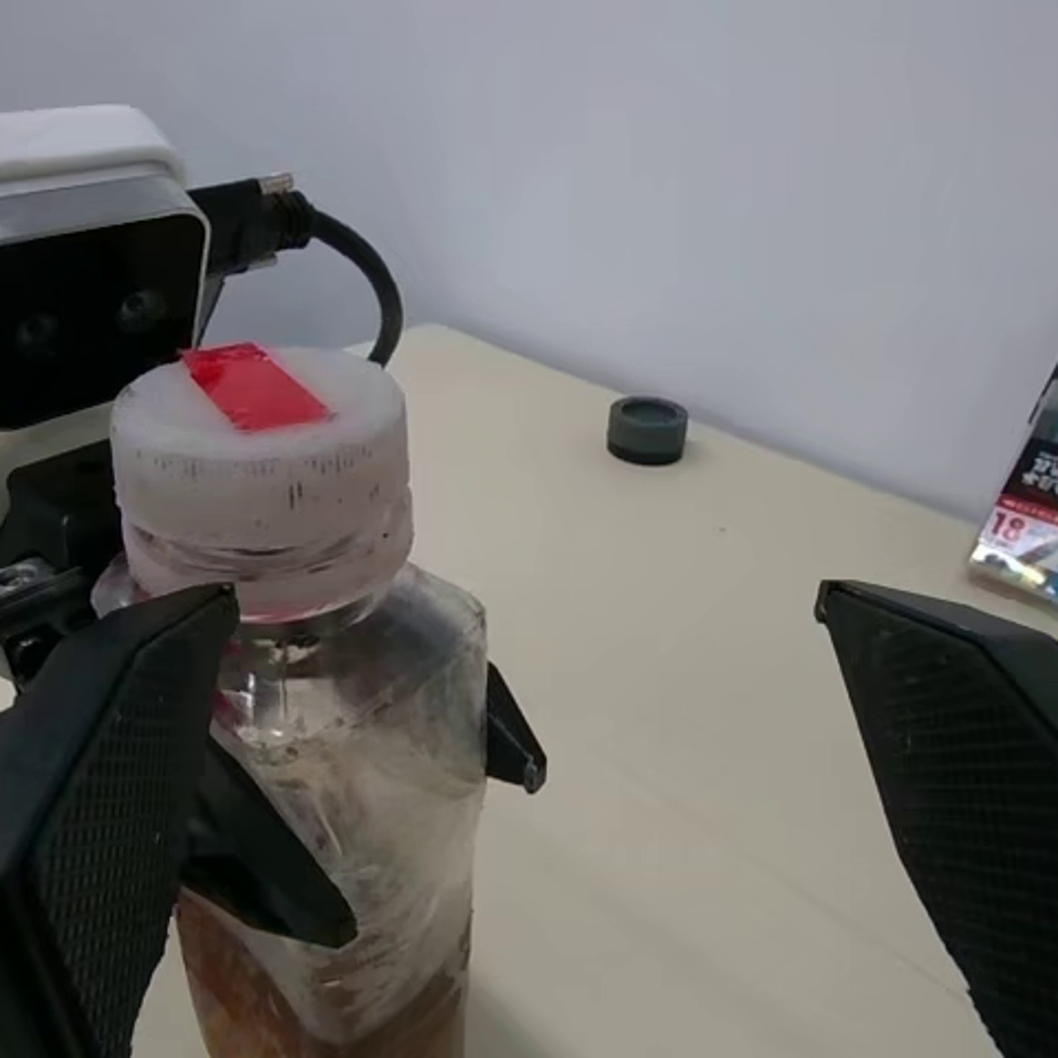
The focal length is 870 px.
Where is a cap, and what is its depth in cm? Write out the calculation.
Position in the image: (644, 424)
Edges: (609, 430), (686, 430)
Span in pixels = 686 − 609 = 77 px
True span ≈ 6.2 cm
Distance from the camera = focal length × true span ÷ span in pixels = 870 × 6.2 ÷ 77 = 70.1 cm
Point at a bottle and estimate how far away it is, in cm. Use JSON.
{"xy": [258, 461], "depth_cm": 10.9}
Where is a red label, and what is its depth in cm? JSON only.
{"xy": [254, 391], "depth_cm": 12.0}
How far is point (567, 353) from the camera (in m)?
0.89
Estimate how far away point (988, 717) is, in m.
0.07
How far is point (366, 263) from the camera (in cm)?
20.4
